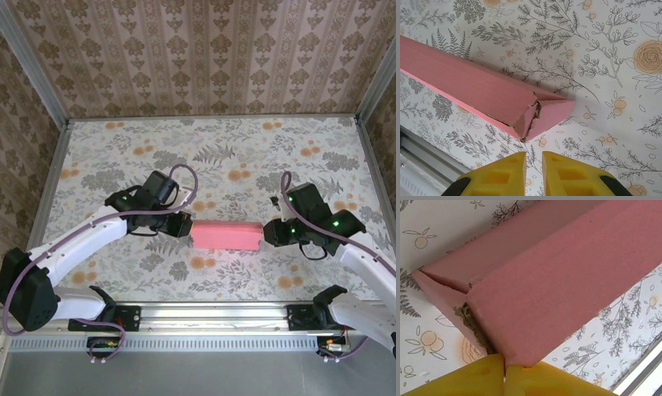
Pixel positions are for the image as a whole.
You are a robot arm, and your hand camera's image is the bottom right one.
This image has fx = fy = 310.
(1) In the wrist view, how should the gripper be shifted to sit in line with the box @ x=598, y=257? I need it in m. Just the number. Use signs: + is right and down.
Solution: 0.030, -0.029
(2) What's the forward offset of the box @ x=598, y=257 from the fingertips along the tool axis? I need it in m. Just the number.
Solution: 0.019
